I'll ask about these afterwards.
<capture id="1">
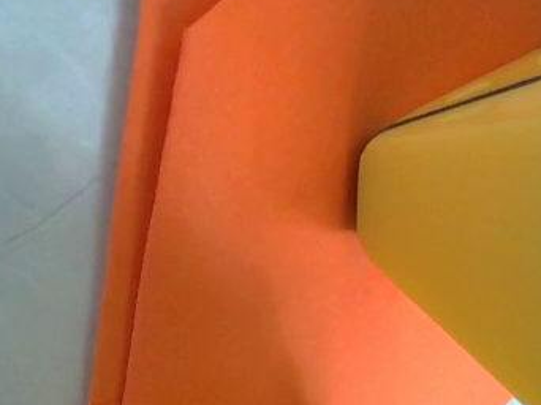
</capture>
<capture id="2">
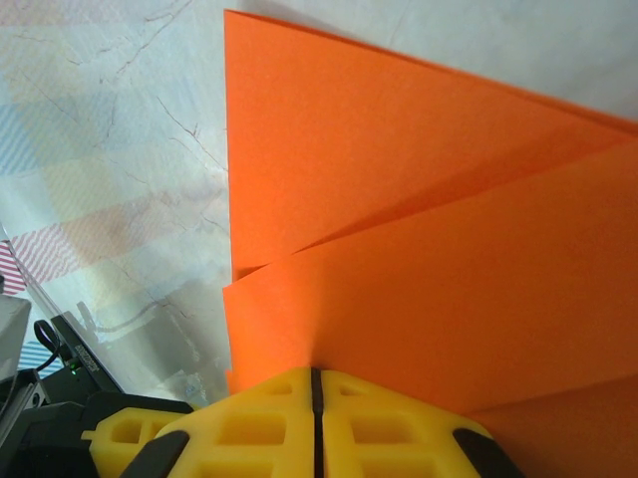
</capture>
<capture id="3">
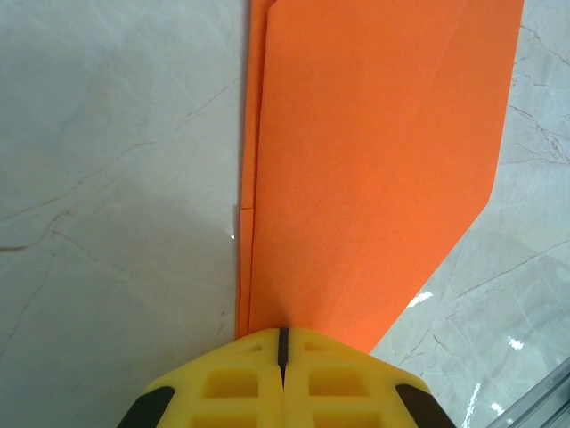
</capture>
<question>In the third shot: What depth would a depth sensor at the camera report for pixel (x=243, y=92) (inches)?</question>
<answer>That's 2.8 inches.</answer>
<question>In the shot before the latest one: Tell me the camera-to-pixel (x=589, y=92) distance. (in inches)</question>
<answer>1.5 inches from the camera.</answer>
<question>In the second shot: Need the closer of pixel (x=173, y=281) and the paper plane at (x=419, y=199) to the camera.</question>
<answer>The paper plane at (x=419, y=199) is the nearer one.</answer>
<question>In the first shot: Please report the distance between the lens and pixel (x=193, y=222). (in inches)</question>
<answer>It's 2.6 inches away.</answer>
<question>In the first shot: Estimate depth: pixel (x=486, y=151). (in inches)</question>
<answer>Around 2.2 inches.</answer>
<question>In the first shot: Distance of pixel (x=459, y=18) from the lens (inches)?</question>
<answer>Its depth is about 3.2 inches.</answer>
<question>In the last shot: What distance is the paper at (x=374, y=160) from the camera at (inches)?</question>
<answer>I'd say 3.7 inches.</answer>
